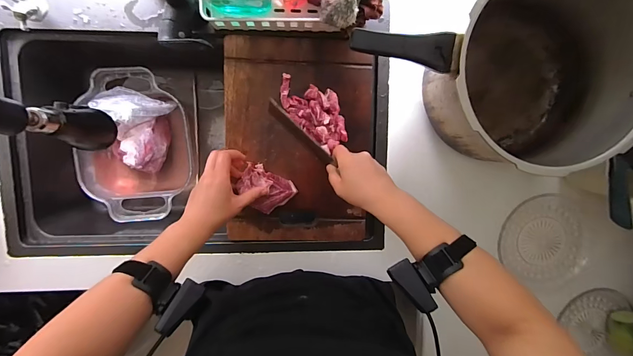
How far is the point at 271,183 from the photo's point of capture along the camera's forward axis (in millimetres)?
542

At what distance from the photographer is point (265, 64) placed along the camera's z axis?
55.7 centimetres

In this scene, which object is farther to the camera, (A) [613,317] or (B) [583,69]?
(A) [613,317]

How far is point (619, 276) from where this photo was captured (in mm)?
653

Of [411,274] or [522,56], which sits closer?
[411,274]

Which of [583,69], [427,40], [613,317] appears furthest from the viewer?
[613,317]

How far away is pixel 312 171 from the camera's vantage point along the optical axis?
1.906 feet

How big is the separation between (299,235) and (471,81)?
438 millimetres

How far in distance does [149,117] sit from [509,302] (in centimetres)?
71.2

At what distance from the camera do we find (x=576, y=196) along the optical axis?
0.641 m

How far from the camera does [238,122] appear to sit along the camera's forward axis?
560 mm

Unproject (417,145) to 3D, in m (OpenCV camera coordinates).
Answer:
(0.189, -0.062, 0.589)

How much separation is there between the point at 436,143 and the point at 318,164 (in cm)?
22.9

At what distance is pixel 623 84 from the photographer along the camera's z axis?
0.465 m

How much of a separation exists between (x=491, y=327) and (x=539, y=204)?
1.225 feet

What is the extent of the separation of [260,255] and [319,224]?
0.127 meters

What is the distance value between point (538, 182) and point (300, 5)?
21.69 inches

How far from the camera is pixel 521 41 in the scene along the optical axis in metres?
0.545

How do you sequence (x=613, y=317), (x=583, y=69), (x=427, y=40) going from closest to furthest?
(x=427, y=40) < (x=583, y=69) < (x=613, y=317)

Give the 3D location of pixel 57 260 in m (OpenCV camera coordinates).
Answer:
(-0.524, 0.167, 0.636)

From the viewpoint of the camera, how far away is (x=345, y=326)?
15.91 inches

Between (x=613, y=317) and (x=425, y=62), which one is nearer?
(x=425, y=62)

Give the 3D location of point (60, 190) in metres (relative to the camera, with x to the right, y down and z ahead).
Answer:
(-0.558, 0.026, 0.685)
